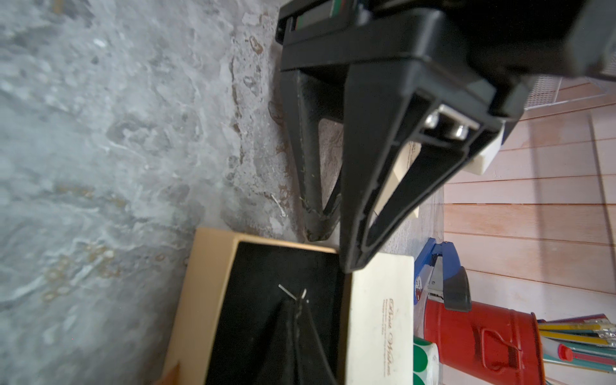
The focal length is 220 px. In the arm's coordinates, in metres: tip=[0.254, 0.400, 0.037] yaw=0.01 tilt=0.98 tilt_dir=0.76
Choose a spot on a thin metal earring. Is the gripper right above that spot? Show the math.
Thin metal earring: pixel (287, 291)
Where the gripper would land: (265, 300)
Error right in the picture ≈ -0.003 m
Error up in the picture ≈ 0.008 m
Picture right, in the arm's axes = (cos(yaw), sin(yaw)) = (cos(0.01), sin(0.01)) = (1.000, 0.010)
Picture up, in the arm's axes = (-sin(yaw), cos(yaw)) = (-0.010, 1.000)
Move = error right * picture right + error up * picture up = -0.003 * (1.000, 0.010) + 0.008 * (-0.010, 1.000) = (-0.003, 0.008) m
Target = tip + move = (0.254, 0.400) + (-0.003, 0.008) = (0.251, 0.408) m
Length of the move = sqrt((-0.003)^2 + 0.008^2) = 0.009 m
Lined up (within 0.02 m)? 0.009 < 0.02, so yes
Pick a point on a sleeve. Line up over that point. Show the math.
Sleeve: pixel (376, 300)
Where the gripper would land: (265, 300)
Error right in the picture ≈ 0.052 m
Error up in the picture ≈ -0.005 m
Picture right, in the arm's axes = (cos(yaw), sin(yaw)) = (cos(0.01), sin(0.01)) = (1.000, 0.010)
Picture up, in the arm's axes = (-sin(yaw), cos(yaw)) = (-0.010, 1.000)
Move = error right * picture right + error up * picture up = 0.052 * (1.000, 0.010) + (-0.005) * (-0.010, 1.000) = (0.052, -0.004) m
Target = tip + move = (0.254, 0.400) + (0.052, -0.004) = (0.306, 0.396) m
Length of the move = sqrt(0.052^2 + (-0.004)^2) = 0.052 m
Lined up already (within 0.02 m)? 0.052 >= 0.02, so no
